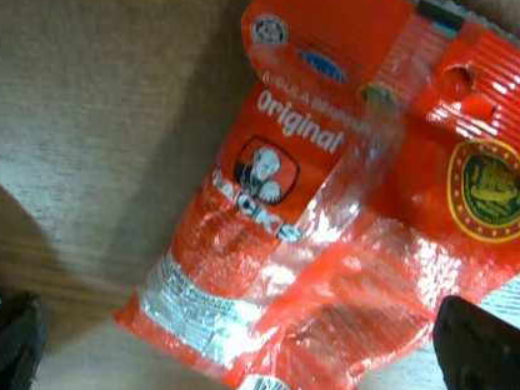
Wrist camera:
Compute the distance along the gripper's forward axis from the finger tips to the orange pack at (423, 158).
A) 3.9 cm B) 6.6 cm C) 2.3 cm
C

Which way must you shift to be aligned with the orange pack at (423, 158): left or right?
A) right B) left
A

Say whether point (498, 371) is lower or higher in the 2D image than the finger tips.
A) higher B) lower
B

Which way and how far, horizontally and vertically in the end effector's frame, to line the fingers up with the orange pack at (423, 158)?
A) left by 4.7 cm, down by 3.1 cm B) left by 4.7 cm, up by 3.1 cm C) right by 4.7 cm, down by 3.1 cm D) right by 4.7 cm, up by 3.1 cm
D

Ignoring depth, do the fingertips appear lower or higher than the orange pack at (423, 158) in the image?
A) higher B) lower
B

